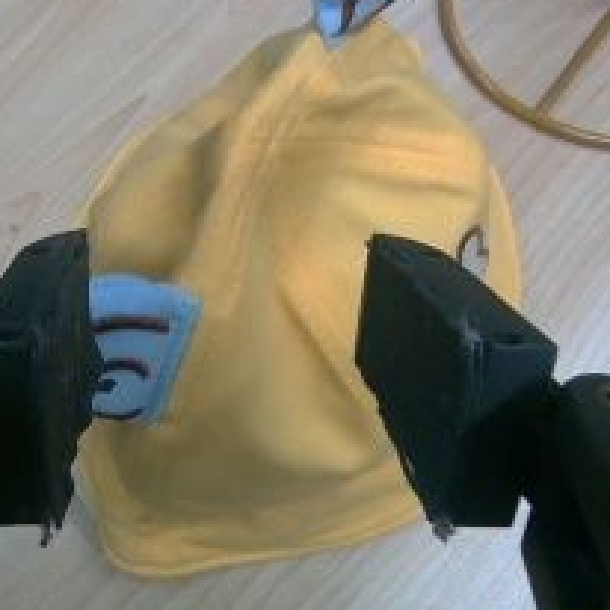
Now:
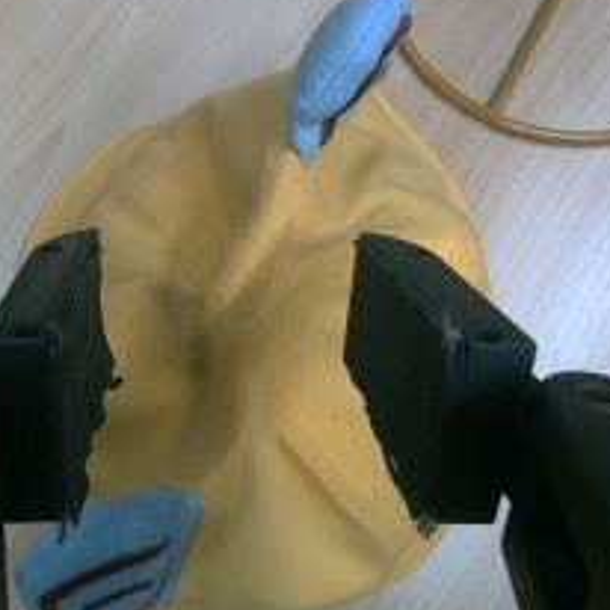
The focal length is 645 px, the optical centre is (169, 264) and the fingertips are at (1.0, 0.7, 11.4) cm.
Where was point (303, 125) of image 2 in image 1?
[326, 5]
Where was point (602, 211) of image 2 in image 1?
out of view
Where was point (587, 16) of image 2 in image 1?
out of view
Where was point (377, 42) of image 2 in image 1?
out of view
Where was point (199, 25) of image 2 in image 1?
[275, 24]
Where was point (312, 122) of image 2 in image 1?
[334, 3]
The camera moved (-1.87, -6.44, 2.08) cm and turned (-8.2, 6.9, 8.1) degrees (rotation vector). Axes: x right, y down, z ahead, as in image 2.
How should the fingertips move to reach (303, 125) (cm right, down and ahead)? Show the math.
Match in image 1: (326, 5)
Lens distortion: small
Corrected for the turn = (326, 5) rotated by (8.2, -6.9, -8.1) degrees = (208, -119)
Parallax in y = -119 - 125 = -244 px
Pixels from centre = -119 - 264 = -383 px
Depth = (focal length * move down - pixels from centre * move ahead) / parallax = (645 * (-6.44) - (-383) * 2.08) / (-244) = (-4153.8 - (-796.64)) / (-244) = -3357.16 / (-244) = 13.8 cm
Right of the camera = (x - centre x) * depth / focal length = (303 - 169) * 13.8 / 645 = 2.9 cm
Down from the camera = (y - centre y) * depth / focal length = (125 - 264) * 13.8 / 645 = -3.0 cm
From the fingertips = (right, down, depth) - fingertips = (2.9, -3.0, 13.8) - (1.0, 0.7, 11.4) = (1.9, -3.7, 2.4) cm
Would the fingertips close on that exact spot? no
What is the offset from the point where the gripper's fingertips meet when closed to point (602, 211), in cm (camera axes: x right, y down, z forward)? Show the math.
Match in image 1: out of view, so can't triangulate
Depth ≈ 25.6 cm
Right of the camera ≈ 17.4 cm
Down from the camera ≈ -2.1 cm
From the fingertips = (right, down, depth) - fingertips = (17.4, -2.1, 25.6) - (1.0, 0.7, 11.4) = (16.4, -2.8, 14.2) cm
Would the fingertips close on that exact spot? no
